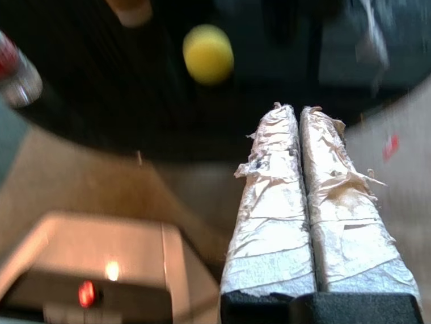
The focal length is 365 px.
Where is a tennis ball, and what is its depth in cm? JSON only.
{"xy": [207, 54], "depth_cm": 48.6}
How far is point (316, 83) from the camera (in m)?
0.518
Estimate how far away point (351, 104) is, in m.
0.495
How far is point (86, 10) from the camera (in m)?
0.626
